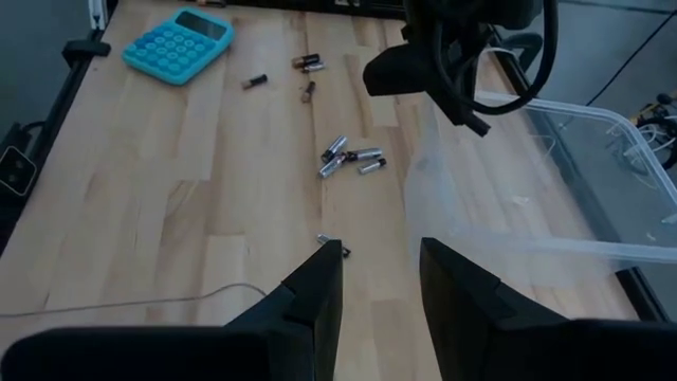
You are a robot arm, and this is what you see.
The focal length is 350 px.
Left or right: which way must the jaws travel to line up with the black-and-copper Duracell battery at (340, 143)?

Left

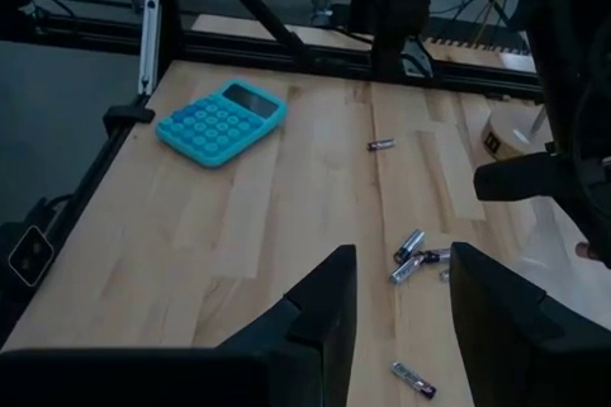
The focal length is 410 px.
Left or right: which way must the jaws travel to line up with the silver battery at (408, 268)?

Right

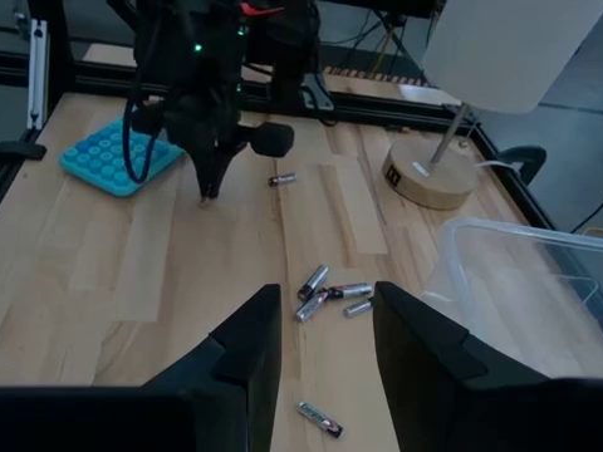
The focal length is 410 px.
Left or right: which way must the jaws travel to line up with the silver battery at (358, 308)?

Right

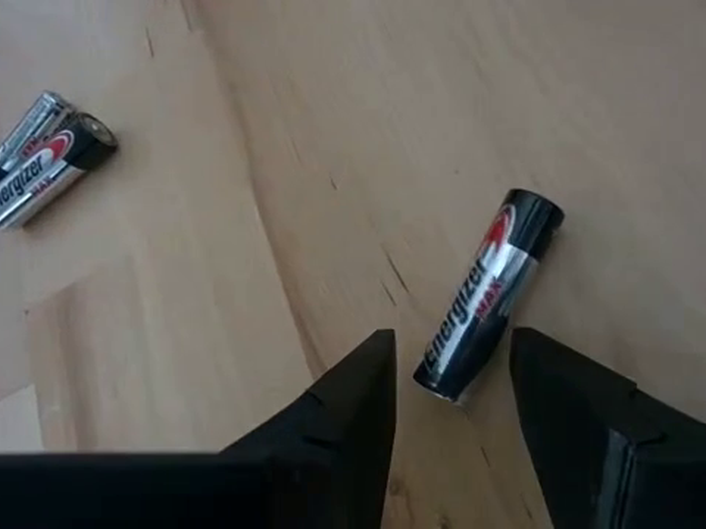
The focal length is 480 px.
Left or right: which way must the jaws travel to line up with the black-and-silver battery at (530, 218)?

Right

